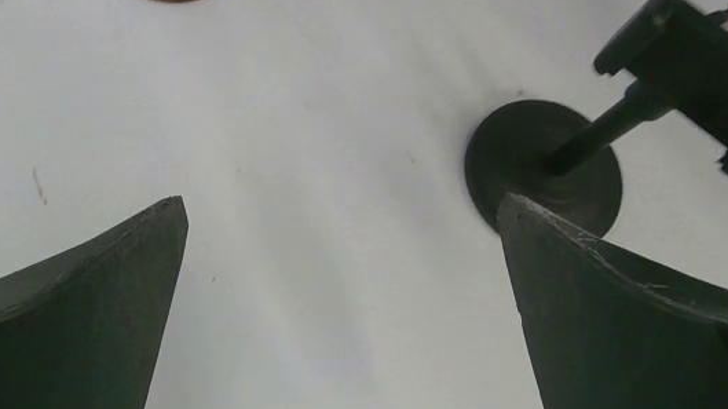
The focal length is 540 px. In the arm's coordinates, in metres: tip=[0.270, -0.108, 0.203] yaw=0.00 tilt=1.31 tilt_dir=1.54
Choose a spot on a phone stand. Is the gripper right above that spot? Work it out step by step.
Phone stand: at (536, 149)
Where the gripper would land: (310, 304)
Offset right in the image ≈ 0.154 m
Offset up in the image ≈ 0.104 m
Image right, in the arm's axes = (cos(yaw), sin(yaw)) = (cos(0.00), sin(0.00)) = (1.000, 0.000)
Image up, in the arm's axes = (-sin(yaw), cos(yaw)) = (0.000, 1.000)
Move = offset right × image right + offset up × image up = 0.154 × (1.000, 0.000) + 0.104 × (0.000, 1.000) = (0.154, 0.104) m
New position = tip + move = (0.270, -0.108) + (0.154, 0.104) = (0.424, -0.004) m
Length of the move = √(0.154² + 0.104²) = 0.186 m
Lined up (within 0.02 m)? 0.186 ≥ 0.02, so no
